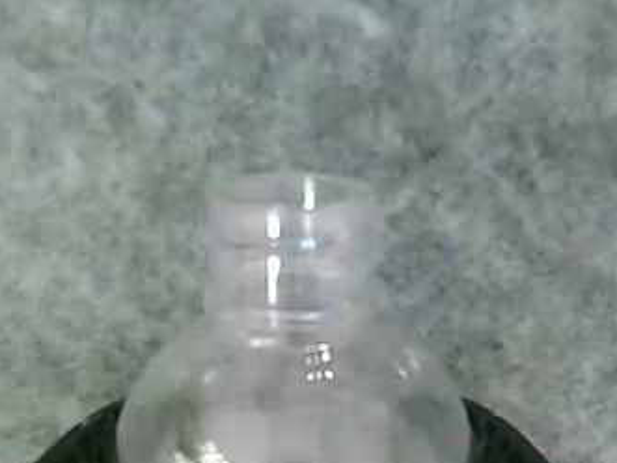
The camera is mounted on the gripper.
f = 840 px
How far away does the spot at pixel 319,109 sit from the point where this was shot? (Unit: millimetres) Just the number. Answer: 109
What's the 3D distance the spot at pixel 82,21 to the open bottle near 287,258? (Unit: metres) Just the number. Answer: 0.038
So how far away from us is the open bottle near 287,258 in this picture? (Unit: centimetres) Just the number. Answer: 10.7
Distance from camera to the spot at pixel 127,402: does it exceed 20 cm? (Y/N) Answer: N.
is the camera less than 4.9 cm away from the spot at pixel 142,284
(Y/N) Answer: N.
